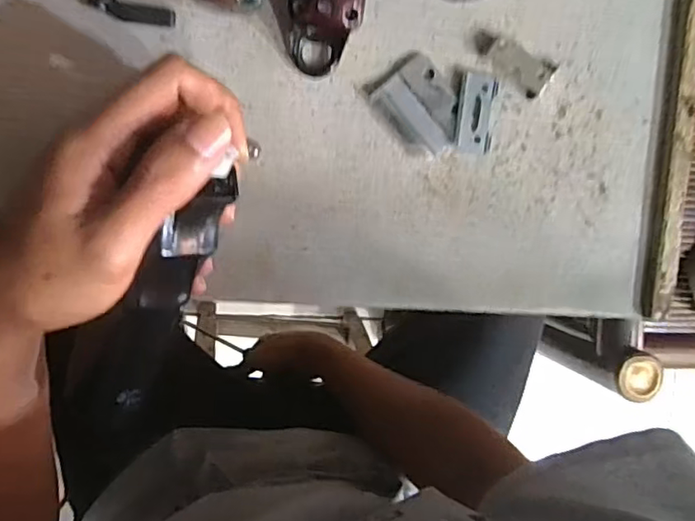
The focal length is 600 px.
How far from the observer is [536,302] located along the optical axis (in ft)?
1.12

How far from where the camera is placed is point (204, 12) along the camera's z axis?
0.30m

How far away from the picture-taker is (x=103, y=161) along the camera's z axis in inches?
8.99

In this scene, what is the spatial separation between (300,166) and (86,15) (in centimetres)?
12.9

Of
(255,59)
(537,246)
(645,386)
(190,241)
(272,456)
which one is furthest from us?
(645,386)

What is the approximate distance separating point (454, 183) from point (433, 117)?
0.04m

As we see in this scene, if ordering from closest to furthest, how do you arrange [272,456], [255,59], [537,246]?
[255,59]
[537,246]
[272,456]

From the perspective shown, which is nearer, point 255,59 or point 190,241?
point 190,241

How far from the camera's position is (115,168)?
235 millimetres

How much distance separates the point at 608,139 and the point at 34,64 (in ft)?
0.98

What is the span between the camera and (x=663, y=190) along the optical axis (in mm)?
336

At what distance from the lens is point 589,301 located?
34.3cm

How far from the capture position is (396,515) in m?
0.36

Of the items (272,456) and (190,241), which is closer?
(190,241)

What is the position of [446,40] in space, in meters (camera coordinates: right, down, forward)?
(0.051, -0.115, 0.316)

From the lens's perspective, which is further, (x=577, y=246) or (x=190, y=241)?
(x=577, y=246)

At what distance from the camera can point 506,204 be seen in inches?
13.11

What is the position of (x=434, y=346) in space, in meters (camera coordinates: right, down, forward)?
(0.098, 0.097, 0.684)

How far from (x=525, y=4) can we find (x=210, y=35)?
165mm

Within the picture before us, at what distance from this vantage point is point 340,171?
319 millimetres

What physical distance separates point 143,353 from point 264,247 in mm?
611

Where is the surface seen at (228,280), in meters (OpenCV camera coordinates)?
(-0.063, 0.011, 0.315)

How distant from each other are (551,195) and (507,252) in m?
0.04
